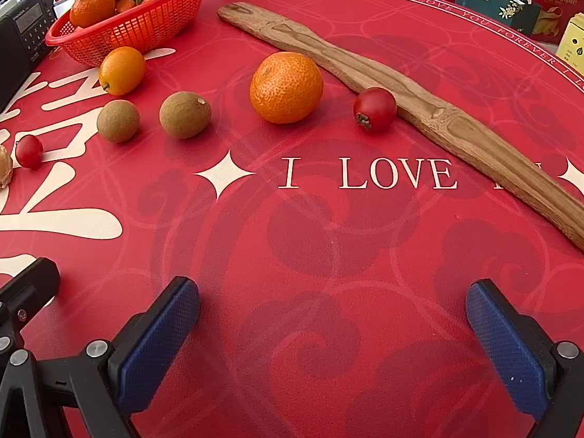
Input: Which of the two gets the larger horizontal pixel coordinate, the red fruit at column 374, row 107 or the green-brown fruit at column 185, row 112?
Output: the red fruit
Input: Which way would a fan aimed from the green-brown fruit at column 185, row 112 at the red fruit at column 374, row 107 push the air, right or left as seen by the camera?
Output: right
